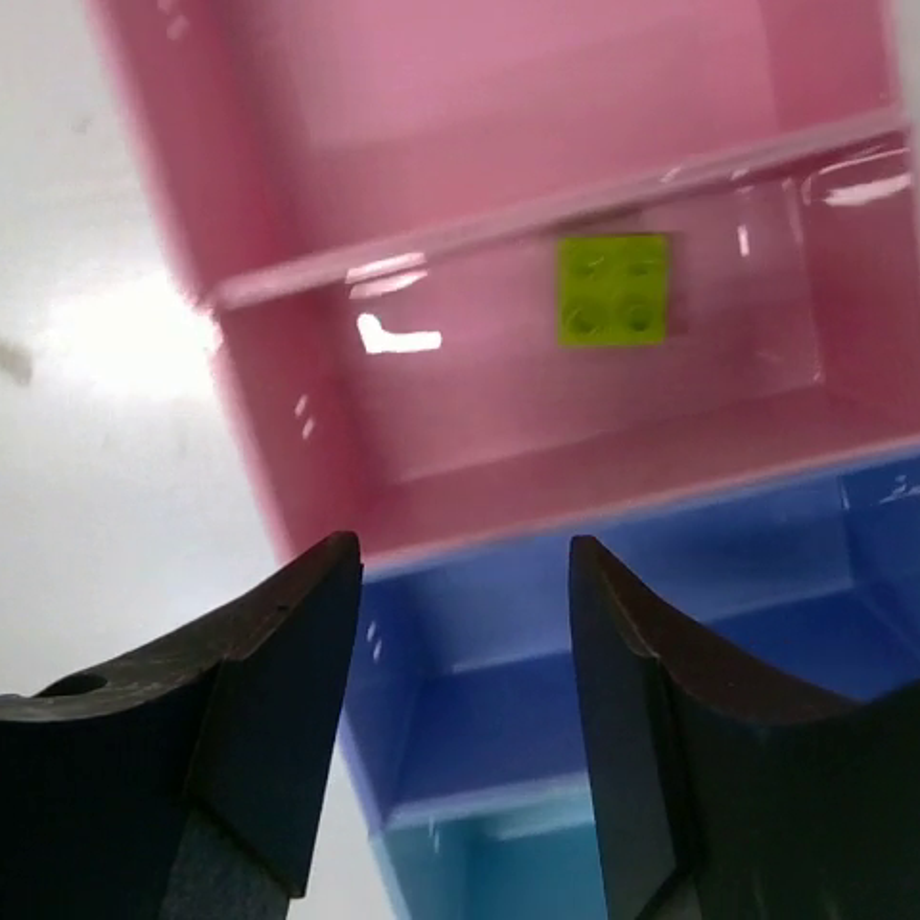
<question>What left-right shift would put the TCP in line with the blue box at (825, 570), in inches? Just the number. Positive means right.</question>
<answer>+4.8</answer>
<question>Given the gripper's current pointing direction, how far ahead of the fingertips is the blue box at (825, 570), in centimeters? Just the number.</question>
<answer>5.6</answer>
